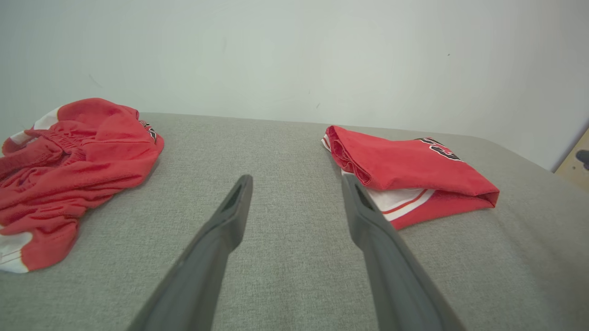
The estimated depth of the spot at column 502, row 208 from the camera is 11.2 in.
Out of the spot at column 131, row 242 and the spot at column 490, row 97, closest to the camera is the spot at column 131, row 242.
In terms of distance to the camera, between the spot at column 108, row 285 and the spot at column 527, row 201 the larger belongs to the spot at column 527, row 201.
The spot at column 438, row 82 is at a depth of 26.6 in.
